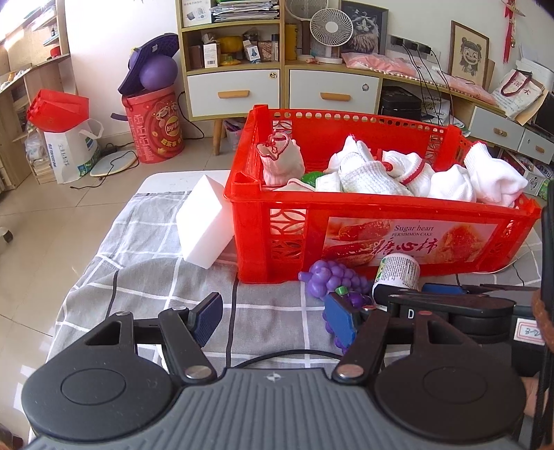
In this image, which is closer: the surface at (89, 92) or the surface at (294, 225)?
Answer:
the surface at (294, 225)
Tell me how far into the scene the surface at (81, 114) sits, measured from the camera. Roughly is fine. Don't use digits.
Answer:
eight hundred eighty-six millimetres
Which one is less deep in the scene, the surface at (115, 146) or the surface at (229, 108)?
Answer:
the surface at (229, 108)
Looking at this photo, is the surface at (447, 79) or the surface at (446, 134) farther from where the picture was taken?
Answer:
the surface at (447, 79)
How far is it from the surface at (294, 225) over to the surface at (229, 108)? Roughly is fine. Don't use digits.
Answer:
eight hundred eighty-one millimetres
